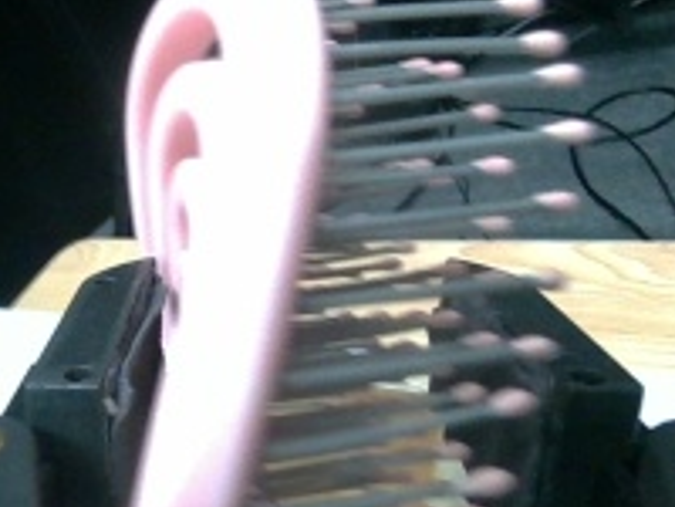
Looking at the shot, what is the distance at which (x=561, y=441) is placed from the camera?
3.14 inches

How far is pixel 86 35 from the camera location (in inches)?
49.64

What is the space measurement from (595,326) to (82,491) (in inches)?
11.58

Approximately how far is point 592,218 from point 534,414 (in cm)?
128.0

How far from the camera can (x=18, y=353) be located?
16.59 inches

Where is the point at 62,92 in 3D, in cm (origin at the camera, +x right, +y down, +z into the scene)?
(-52.2, -30.6, 134.5)

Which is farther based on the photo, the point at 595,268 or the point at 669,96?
the point at 669,96

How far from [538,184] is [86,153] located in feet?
2.83

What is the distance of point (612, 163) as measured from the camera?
139.3 centimetres

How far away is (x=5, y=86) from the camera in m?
1.23

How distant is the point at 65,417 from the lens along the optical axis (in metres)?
0.07

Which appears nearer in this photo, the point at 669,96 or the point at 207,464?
the point at 207,464

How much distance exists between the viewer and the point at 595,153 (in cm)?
143.3

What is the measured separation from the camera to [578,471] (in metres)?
0.08

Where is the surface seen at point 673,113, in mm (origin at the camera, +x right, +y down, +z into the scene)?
(601, -252, 1450)

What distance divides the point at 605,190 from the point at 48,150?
1.00 meters
